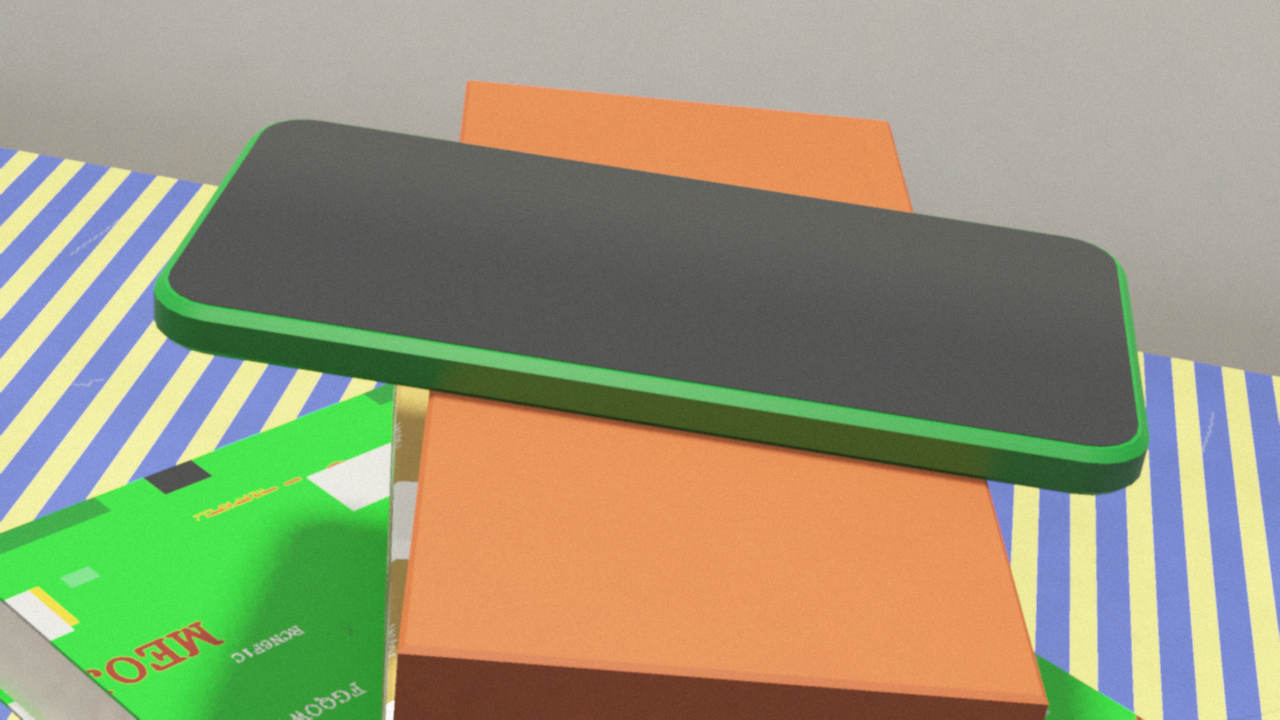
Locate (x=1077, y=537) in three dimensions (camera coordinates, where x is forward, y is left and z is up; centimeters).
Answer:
(59.9, -11.5, -4.7)

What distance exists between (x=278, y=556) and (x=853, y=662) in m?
0.17

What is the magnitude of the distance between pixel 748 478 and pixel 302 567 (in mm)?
128

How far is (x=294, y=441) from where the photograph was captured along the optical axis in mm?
457

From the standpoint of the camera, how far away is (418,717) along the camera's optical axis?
284 millimetres

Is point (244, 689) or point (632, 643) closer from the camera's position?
point (632, 643)

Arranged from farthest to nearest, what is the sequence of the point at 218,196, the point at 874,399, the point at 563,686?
1. the point at 218,196
2. the point at 874,399
3. the point at 563,686

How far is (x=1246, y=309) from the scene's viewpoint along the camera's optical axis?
2.347 feet

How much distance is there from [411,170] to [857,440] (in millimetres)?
95

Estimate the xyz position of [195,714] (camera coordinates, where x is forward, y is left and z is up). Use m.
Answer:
(0.381, 0.075, -0.059)

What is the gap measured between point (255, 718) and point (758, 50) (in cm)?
36.9

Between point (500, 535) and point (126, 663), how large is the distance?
0.12 metres

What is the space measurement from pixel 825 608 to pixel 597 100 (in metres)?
0.16

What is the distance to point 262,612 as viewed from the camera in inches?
16.03

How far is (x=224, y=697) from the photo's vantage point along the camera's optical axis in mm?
386

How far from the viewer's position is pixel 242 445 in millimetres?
453

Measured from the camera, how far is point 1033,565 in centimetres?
58.5

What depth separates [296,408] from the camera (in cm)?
61.0

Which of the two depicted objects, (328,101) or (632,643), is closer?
(632,643)

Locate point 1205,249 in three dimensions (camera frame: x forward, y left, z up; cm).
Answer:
(70.8, -17.6, 3.4)

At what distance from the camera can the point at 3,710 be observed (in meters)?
0.49

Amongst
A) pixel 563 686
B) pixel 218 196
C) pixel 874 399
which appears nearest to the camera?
pixel 563 686
